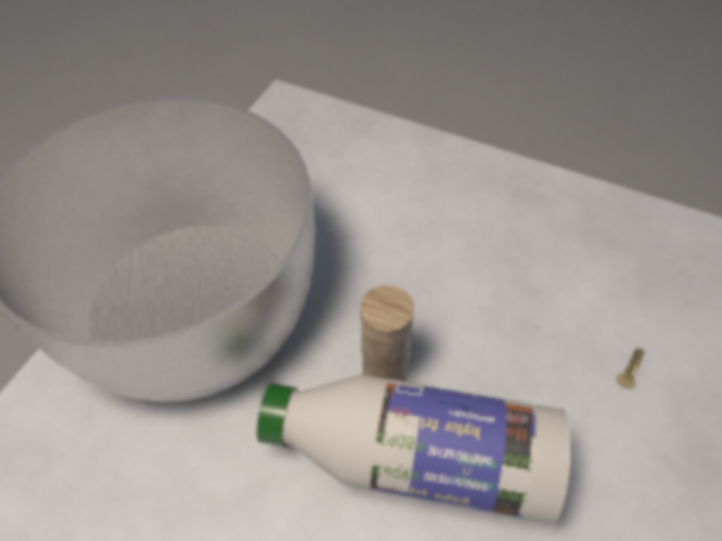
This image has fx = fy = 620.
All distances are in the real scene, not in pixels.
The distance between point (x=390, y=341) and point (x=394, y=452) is 5.0 cm.
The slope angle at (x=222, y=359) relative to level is 85°.
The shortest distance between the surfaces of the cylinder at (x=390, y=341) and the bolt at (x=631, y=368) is 11.6 cm.
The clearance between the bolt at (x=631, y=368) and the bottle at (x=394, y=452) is 5.5 cm.
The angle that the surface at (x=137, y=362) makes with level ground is 89°.
